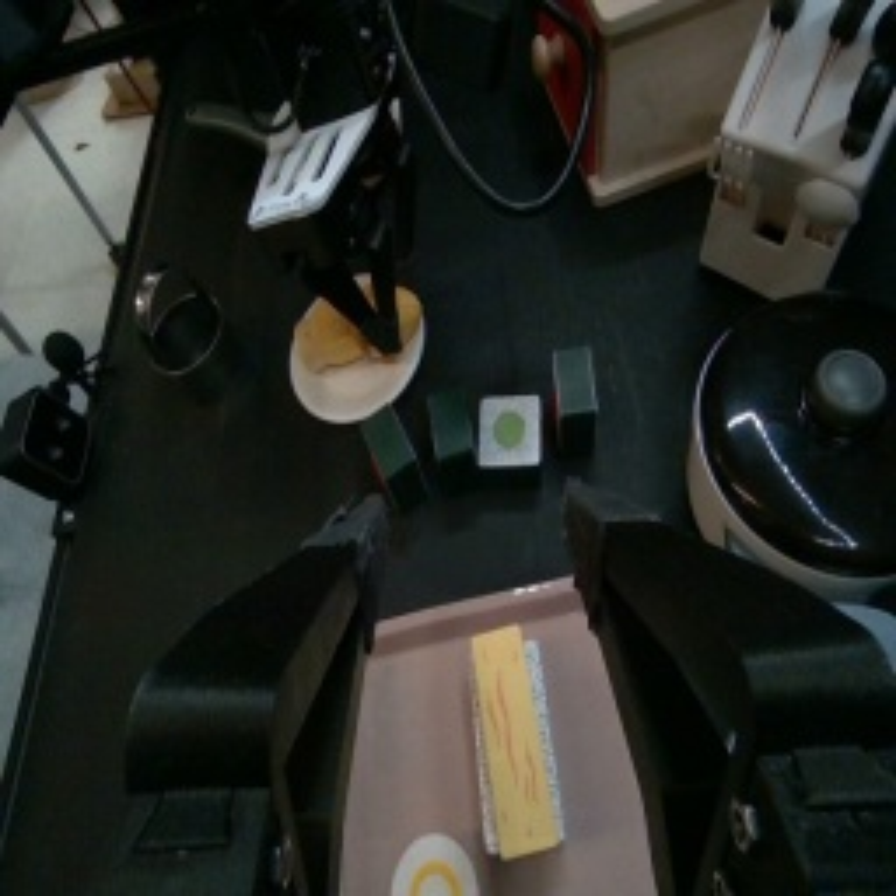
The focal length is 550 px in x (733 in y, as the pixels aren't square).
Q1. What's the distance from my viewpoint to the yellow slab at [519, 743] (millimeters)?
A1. 246 millimeters.

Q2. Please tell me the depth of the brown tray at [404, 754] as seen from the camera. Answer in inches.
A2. Somewhere near 11.3 inches.

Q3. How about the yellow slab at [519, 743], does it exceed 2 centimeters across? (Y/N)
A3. Y

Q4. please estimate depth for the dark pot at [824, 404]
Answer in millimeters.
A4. Close to 235 millimeters.

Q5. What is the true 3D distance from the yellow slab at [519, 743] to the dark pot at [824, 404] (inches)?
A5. Just about 6.8 inches.

